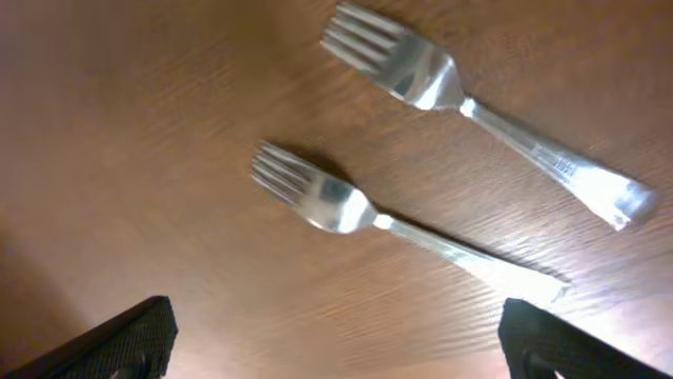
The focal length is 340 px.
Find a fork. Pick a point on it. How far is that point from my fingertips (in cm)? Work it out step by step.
Where the fingertips would meet: pixel (332, 313), depth ≈ 9.5 cm
Fork: pixel (403, 62), depth ≈ 15.1 cm
Forward = object depth - fingertip depth = 15.1 - 9.5 = 5.6 cm
Right of the fingertips ≈ 3.1 cm
Down from the fingertips ≈ -9.0 cm
Straight-line distance = √(forward² + right² + down²) = √(5.6² + 3.1² + (-9.0)²) = 11.0 cm
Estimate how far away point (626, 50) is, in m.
0.152
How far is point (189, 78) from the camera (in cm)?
16.6
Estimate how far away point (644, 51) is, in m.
0.152
